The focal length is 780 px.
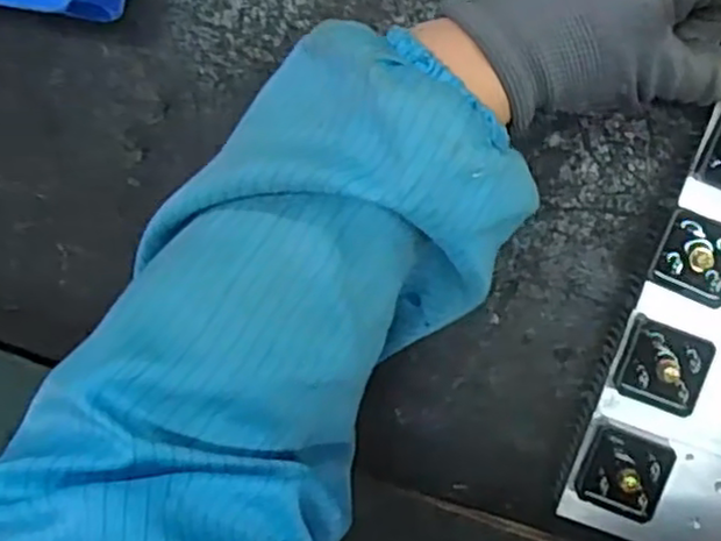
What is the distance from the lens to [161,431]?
0.846ft

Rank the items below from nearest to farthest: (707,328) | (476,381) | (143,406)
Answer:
(143,406)
(707,328)
(476,381)

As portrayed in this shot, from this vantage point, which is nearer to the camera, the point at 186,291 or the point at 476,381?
the point at 186,291

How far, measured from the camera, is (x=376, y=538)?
406 millimetres

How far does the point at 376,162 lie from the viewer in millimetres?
251

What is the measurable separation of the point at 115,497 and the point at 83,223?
0.679 ft

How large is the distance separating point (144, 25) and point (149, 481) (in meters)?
0.234

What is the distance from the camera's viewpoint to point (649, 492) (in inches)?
13.22

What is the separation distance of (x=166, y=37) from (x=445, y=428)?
23.1cm

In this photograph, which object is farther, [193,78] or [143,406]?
[193,78]

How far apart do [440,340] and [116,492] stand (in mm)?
177

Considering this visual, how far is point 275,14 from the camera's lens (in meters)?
0.368

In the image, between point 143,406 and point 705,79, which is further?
point 705,79

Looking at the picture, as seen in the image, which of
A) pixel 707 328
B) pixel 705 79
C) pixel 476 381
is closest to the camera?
pixel 705 79

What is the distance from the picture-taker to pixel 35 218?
40.7cm

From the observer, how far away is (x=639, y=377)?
0.333m

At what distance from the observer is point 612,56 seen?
0.275 meters

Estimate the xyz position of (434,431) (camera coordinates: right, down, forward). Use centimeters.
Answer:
(3.8, 7.6, 38.8)

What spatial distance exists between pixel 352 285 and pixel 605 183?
0.488ft

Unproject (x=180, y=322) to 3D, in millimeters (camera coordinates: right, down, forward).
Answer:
(-55, 15, 264)

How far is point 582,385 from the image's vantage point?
37.3 cm

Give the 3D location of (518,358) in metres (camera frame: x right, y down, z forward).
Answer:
(0.077, 0.041, 0.373)
